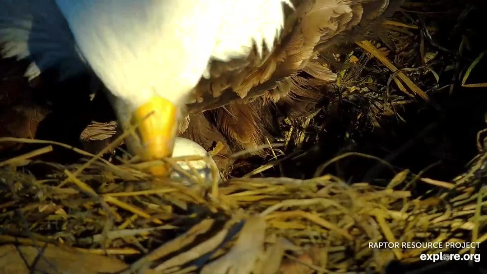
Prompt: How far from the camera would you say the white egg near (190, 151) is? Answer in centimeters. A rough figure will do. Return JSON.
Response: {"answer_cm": 77}

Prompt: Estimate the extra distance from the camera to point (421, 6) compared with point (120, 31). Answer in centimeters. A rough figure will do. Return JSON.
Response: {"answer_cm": 29}

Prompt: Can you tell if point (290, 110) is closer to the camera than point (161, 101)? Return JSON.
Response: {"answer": false}

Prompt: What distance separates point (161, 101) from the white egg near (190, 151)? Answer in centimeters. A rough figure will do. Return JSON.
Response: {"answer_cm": 13}

